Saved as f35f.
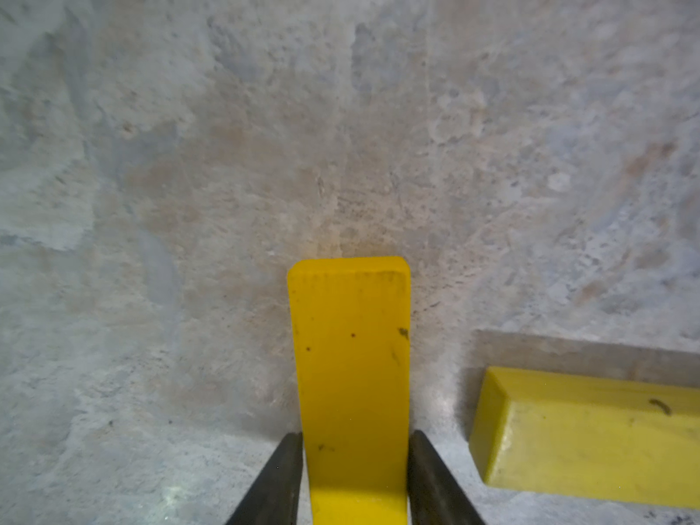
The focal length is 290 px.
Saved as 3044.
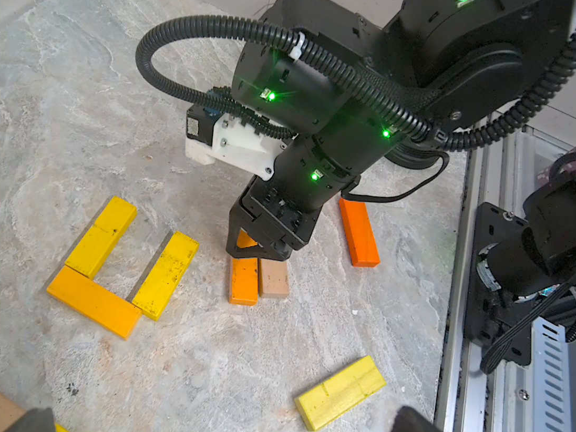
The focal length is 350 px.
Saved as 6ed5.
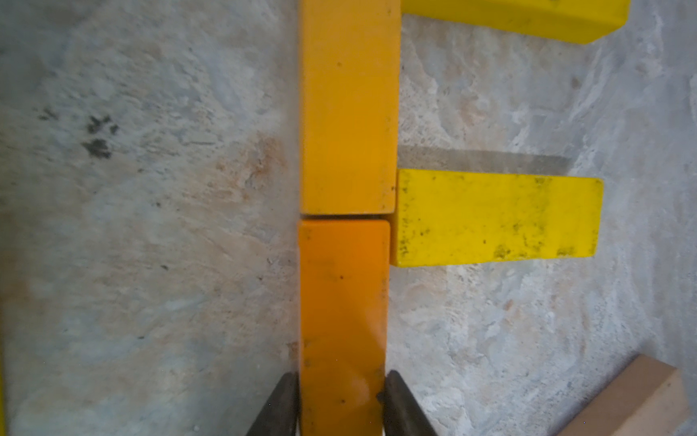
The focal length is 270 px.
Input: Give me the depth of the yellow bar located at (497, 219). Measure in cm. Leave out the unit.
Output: 9.6
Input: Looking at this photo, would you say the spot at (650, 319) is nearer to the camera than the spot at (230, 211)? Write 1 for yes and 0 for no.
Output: 0
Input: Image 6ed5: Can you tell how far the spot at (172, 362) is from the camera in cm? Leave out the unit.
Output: 8.1
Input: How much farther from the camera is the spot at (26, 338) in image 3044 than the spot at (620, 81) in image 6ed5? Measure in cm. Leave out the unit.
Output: 16.1
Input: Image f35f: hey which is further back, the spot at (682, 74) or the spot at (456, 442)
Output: spot at (456, 442)
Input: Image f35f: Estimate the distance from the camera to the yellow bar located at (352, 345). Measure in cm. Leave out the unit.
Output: 7.3
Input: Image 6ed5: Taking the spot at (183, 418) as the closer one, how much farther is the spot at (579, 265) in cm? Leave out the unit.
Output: 4.3
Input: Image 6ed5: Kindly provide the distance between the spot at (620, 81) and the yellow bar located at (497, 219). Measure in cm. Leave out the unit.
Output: 9.2
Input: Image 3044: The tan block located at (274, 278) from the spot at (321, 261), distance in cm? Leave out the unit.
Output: 6.8
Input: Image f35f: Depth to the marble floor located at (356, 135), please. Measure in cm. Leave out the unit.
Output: 7.4
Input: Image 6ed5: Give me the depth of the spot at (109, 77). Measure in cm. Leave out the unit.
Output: 7.3
